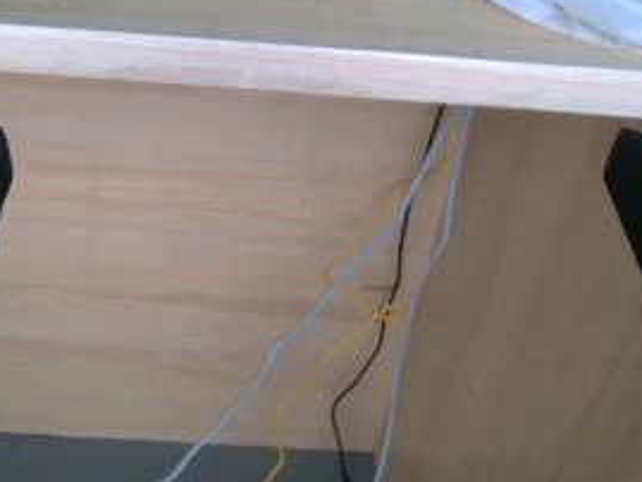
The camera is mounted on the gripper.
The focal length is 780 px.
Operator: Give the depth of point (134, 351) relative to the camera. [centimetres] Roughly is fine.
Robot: 108 centimetres
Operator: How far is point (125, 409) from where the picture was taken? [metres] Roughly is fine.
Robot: 1.17 metres
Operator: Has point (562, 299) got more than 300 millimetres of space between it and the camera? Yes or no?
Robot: yes
